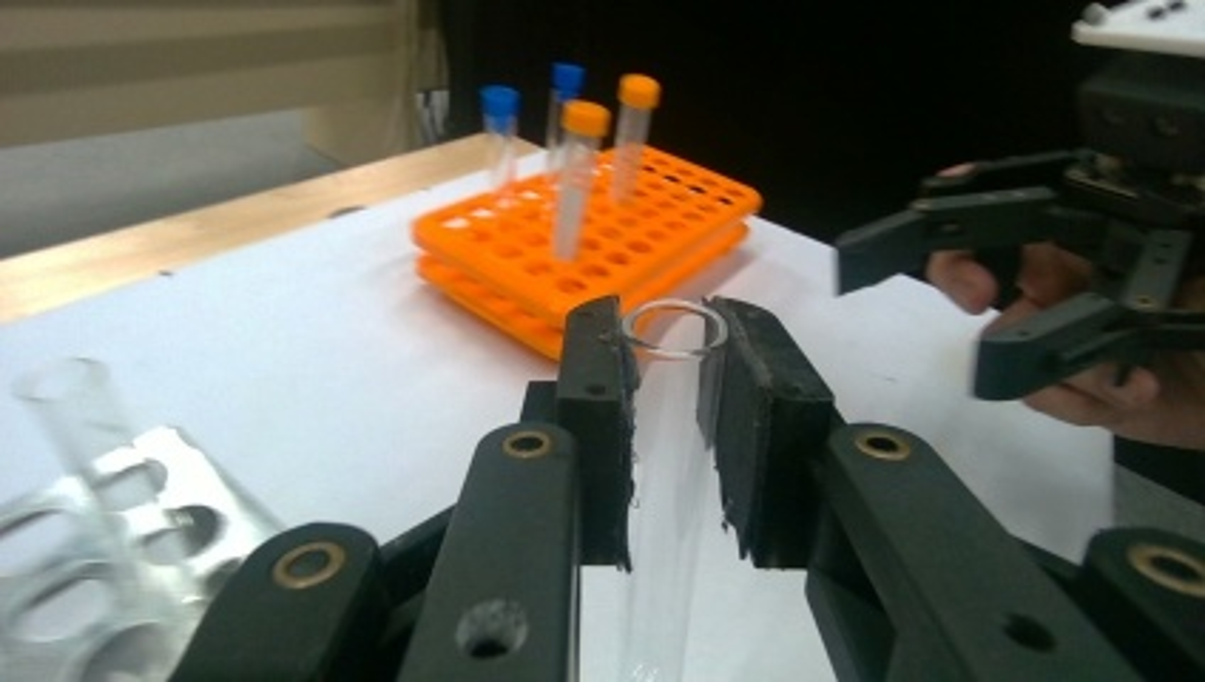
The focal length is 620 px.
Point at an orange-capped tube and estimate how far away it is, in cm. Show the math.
Pixel: (586, 117)
Endpoints: (574, 255), (588, 102)
Apparent span = sqrt((588 - 574)**2 + (255 - 102)**2) = 154 px
True span ~ 8.0 cm
Distance = focal length * true span / apparent span = 620 * 8.0 / 154 = 32.2 cm
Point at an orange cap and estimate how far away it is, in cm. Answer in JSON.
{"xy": [638, 86], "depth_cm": 35.8}
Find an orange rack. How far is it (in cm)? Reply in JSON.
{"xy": [655, 237], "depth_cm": 39.3}
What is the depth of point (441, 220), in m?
0.367
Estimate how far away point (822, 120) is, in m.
1.012
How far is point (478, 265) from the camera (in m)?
0.333
